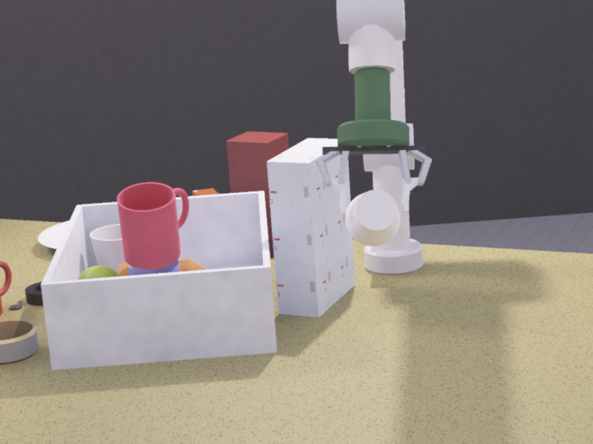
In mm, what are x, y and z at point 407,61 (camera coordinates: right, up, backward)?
(391, 566, -4574)

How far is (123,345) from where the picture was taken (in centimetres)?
171.6

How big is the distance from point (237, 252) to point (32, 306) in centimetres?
33.9

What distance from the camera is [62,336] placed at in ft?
5.61

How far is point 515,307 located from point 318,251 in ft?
0.95

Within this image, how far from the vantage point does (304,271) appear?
1.83 meters

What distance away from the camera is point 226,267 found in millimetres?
2090

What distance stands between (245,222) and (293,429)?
2.102ft

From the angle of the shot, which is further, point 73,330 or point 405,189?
point 73,330

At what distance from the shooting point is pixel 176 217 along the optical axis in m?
1.84

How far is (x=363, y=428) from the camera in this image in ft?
4.87

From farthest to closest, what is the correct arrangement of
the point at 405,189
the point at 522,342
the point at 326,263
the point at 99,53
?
the point at 99,53 → the point at 326,263 → the point at 522,342 → the point at 405,189

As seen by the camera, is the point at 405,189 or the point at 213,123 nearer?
the point at 405,189

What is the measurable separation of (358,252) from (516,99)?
263.5 centimetres

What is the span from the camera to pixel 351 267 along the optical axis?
195.5 centimetres

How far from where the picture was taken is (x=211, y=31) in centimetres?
451.7

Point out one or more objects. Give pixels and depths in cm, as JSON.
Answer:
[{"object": "cup", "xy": [373, 218], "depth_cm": 144.3}]

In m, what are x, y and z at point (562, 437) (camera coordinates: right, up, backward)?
(0.294, -0.238, -1.428)
